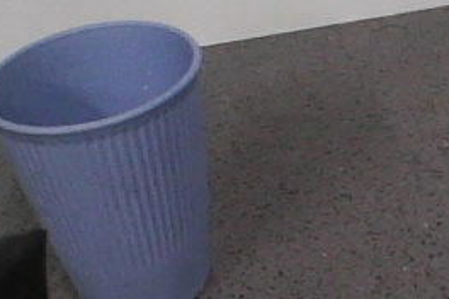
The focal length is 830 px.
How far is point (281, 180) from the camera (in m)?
0.42
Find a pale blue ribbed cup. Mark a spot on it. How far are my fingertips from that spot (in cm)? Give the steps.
Where the fingertips would meet: at (339, 289), depth: about 11.7 cm
Pale blue ribbed cup: at (77, 94), depth: about 34.8 cm
Forward = object depth - fingertip depth = 34.8 - 11.7 = 23.1 cm
Right of the fingertips: about -10.8 cm
Down from the fingertips: about -1.9 cm
Straight-line distance = sqrt(forward^2 + right^2 + down^2) = sqrt(23.1^2 + (-10.8)^2 + (-1.9)^2) = 25.6 cm
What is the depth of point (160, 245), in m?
0.32
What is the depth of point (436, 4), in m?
0.57
